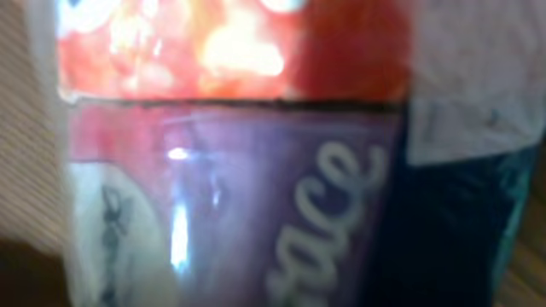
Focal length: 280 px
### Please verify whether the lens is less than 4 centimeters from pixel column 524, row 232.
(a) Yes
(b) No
b

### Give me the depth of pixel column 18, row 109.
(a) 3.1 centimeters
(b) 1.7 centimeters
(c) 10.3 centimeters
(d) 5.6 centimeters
c

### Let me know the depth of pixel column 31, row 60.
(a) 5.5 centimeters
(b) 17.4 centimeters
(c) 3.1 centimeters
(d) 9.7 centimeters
d

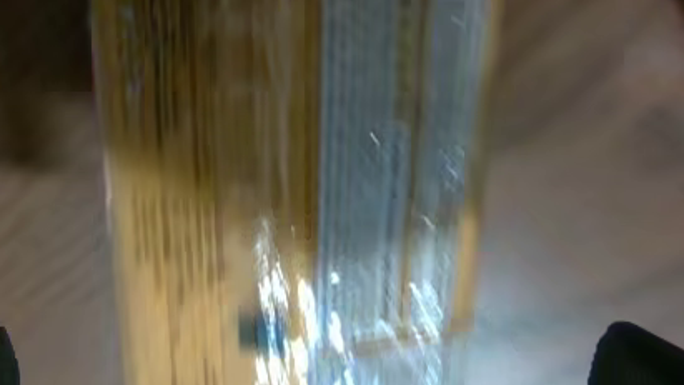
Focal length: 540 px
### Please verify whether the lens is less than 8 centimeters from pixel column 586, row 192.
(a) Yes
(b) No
b

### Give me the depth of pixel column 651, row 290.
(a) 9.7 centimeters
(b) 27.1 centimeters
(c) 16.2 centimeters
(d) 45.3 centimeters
c

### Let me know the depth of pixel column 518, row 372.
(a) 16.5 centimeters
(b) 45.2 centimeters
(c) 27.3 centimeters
a

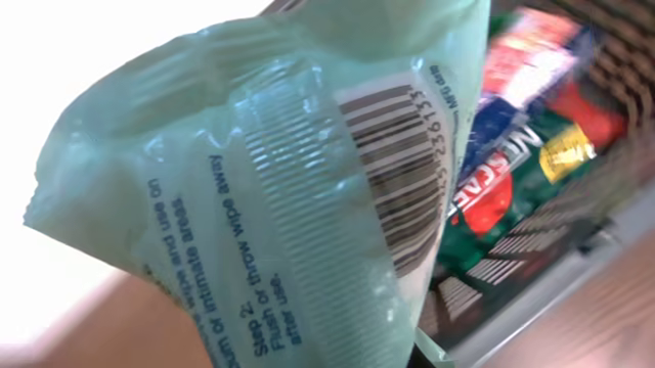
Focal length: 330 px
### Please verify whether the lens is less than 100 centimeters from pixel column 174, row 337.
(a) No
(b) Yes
b

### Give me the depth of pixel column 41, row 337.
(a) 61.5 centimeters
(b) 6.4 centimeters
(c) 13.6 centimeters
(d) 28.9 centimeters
a

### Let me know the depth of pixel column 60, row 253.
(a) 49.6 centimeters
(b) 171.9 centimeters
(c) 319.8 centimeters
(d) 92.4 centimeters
a

